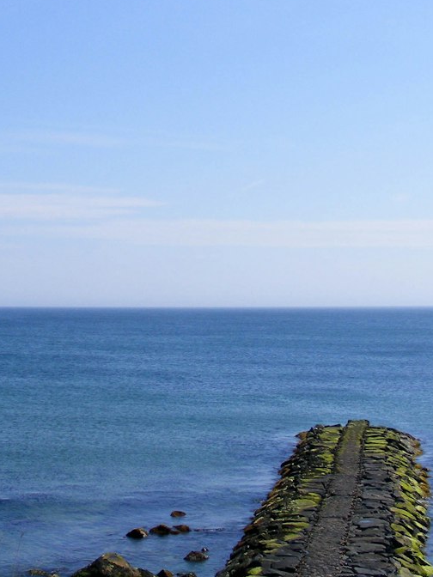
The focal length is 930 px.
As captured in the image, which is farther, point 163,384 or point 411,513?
point 163,384

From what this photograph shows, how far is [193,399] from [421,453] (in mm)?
20740

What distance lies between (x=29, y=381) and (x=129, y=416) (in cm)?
2199

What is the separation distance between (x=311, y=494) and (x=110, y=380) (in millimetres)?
44395

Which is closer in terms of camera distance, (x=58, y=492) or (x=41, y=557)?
(x=41, y=557)

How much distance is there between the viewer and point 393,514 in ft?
95.6

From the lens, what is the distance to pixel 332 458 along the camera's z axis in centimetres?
3921

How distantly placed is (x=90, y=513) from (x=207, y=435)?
57.7ft

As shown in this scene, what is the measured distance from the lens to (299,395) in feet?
230

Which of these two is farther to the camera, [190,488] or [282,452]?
[282,452]

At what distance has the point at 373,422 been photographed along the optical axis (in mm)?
55881

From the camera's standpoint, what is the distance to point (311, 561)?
944 inches

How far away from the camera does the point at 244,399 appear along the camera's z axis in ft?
214

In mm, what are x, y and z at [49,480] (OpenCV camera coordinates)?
(-6440, 7366, 36132)

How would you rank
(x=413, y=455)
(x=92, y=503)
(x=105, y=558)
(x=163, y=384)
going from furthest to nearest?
(x=163, y=384)
(x=413, y=455)
(x=92, y=503)
(x=105, y=558)

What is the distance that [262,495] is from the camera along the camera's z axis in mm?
35267

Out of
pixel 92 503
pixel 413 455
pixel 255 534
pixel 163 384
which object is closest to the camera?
pixel 255 534

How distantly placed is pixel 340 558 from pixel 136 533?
669 cm

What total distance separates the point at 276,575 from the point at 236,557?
303 centimetres

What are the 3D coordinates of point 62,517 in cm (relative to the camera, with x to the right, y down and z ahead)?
(-500, 737, 3048)

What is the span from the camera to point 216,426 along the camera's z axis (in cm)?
5197

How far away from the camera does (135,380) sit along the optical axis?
249ft

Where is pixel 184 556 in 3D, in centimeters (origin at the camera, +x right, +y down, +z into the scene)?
(-93, 737, 2645)
